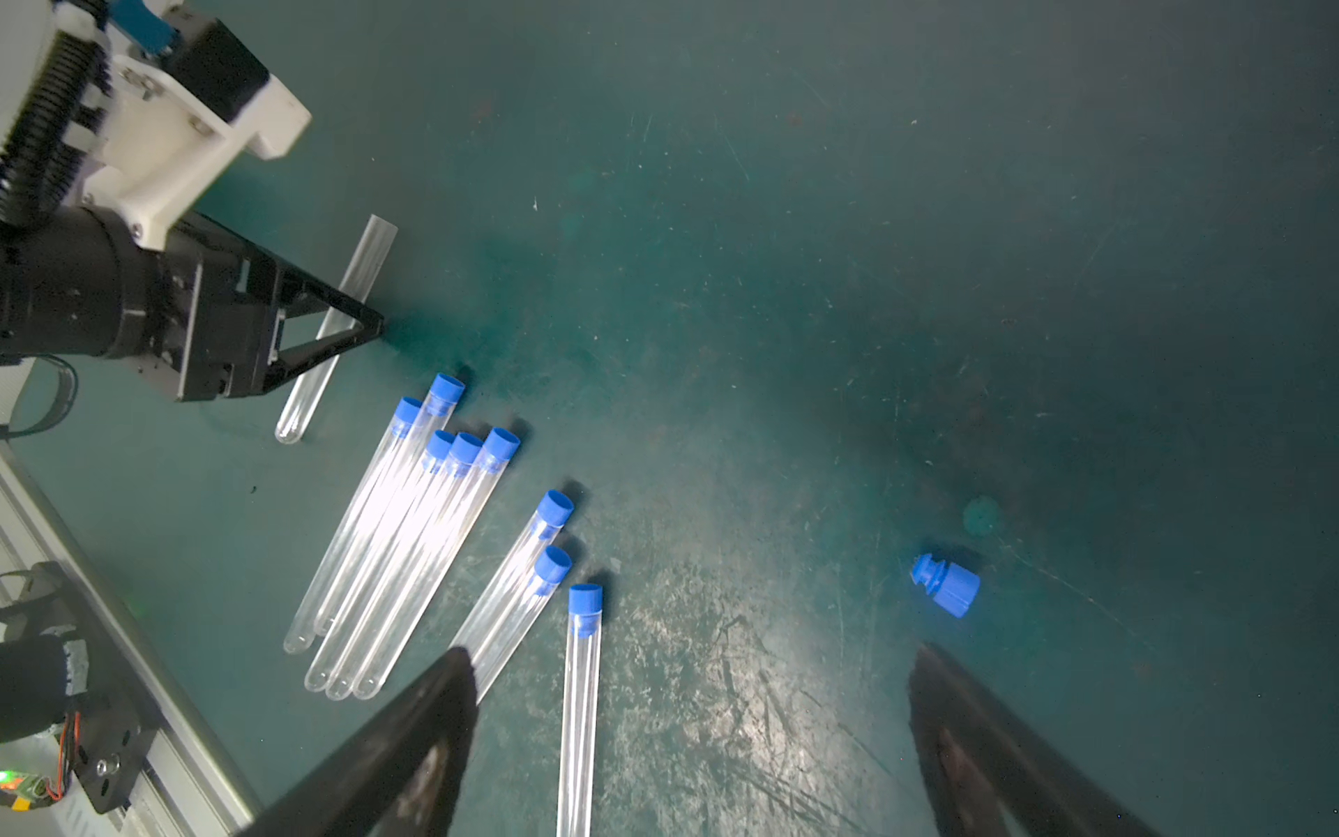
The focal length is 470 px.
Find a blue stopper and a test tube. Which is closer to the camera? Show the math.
Blue stopper: at (950, 582), depth ≈ 17.0 cm
Test tube: at (300, 637), depth ≈ 29.0 cm
Comparison: 17.0 < 29.0
Closer: blue stopper
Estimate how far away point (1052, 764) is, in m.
0.065
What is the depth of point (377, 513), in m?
0.280
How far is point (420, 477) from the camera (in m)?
0.272
